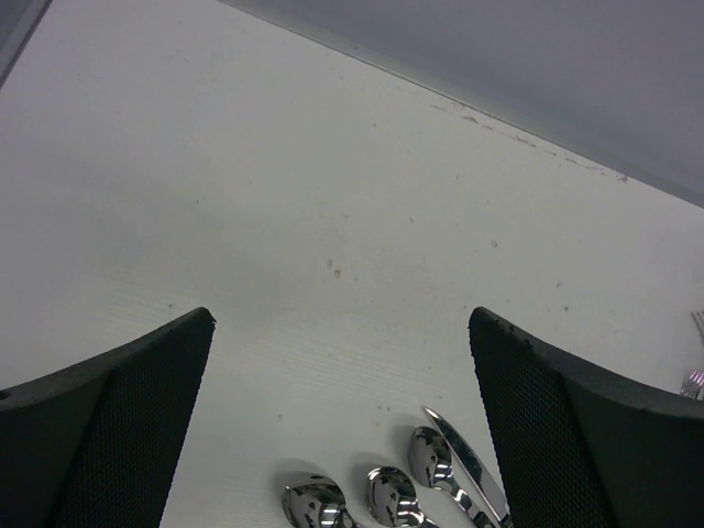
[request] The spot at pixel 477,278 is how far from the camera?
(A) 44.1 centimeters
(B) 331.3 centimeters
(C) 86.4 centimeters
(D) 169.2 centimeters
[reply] A
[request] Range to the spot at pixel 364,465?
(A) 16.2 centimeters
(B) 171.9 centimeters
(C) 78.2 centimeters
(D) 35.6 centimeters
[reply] D
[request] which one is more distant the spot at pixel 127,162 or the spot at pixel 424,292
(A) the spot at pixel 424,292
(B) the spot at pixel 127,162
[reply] A
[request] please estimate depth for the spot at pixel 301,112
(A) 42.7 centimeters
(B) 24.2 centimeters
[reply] A
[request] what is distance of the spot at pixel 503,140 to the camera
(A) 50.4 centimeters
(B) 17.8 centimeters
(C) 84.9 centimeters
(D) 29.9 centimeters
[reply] A
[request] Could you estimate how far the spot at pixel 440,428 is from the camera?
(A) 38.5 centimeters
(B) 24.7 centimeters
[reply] A
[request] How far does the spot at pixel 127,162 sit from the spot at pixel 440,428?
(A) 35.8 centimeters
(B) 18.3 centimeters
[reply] A
